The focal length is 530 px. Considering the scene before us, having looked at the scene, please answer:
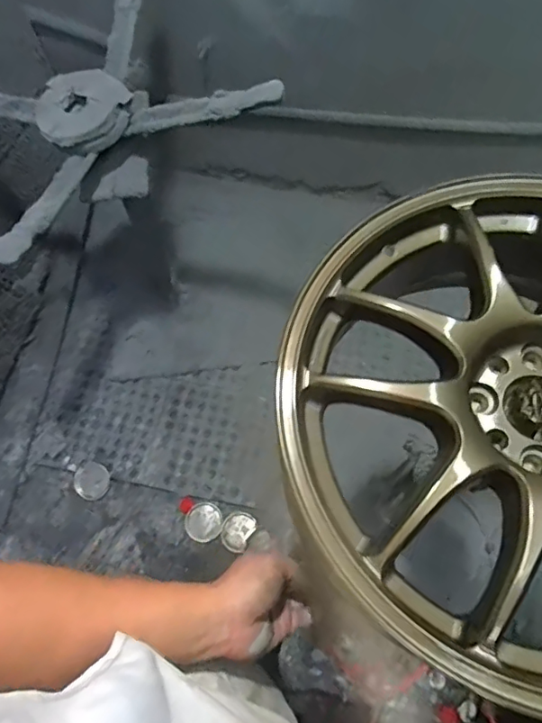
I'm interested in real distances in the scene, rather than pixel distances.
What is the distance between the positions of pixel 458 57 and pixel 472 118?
0.204 m

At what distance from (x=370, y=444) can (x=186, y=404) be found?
57.4 cm

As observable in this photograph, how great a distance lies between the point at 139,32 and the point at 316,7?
0.470 metres

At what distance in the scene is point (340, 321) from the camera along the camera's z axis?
20.79 inches

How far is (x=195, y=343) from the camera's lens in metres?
1.617

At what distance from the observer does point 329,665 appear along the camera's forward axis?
1.306 m

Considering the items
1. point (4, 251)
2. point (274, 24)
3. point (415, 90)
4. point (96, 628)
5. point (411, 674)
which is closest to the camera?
point (96, 628)

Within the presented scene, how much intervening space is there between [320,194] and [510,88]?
0.658 m

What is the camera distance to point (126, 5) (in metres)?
1.018

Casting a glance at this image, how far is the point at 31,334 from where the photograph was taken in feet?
5.235

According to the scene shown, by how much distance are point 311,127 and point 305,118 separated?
76mm

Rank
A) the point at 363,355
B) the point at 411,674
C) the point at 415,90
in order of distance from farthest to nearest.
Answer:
1. the point at 415,90
2. the point at 411,674
3. the point at 363,355

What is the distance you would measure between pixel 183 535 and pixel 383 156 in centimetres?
137.4

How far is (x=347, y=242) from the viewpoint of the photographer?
1.700ft

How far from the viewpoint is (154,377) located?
159.1 centimetres

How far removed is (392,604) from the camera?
0.413 m

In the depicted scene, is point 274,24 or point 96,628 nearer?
point 96,628

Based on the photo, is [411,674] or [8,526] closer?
[411,674]

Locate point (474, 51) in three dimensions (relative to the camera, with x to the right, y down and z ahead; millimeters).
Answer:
(601, -917, 1567)

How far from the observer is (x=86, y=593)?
43.7 centimetres

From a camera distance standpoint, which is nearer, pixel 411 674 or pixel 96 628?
pixel 96 628

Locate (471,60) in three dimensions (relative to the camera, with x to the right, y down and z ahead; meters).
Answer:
(0.598, -0.900, 1.585)

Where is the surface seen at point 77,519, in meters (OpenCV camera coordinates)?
(-0.524, 0.428, 1.431)
